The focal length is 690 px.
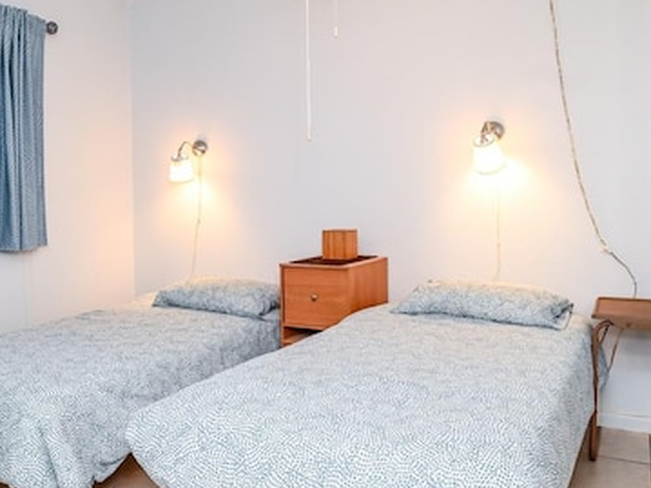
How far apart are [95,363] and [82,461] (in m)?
0.42

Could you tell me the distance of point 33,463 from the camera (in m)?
2.04

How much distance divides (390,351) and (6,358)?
4.73 feet

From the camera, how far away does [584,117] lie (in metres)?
3.32

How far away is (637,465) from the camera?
9.61 ft

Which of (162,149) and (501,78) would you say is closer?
(501,78)

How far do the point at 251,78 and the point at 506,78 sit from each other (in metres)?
1.45

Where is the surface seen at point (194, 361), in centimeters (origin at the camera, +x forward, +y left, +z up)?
(275, 53, -48)

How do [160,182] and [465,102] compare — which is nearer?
[465,102]

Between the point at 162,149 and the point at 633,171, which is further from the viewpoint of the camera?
the point at 162,149

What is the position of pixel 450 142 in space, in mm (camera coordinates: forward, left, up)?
(3571, -624, 511)

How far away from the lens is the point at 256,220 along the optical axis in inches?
160

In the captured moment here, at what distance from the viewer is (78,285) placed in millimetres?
4022

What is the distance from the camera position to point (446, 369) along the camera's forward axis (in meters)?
2.29

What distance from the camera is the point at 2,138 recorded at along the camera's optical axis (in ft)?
11.2

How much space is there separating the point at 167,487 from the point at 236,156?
259 cm

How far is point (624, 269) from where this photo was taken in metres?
3.28

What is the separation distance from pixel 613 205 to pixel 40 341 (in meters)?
2.61

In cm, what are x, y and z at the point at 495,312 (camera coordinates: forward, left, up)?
(300, -72, -30)

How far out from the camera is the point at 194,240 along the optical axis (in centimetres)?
427

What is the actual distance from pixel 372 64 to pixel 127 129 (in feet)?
5.50
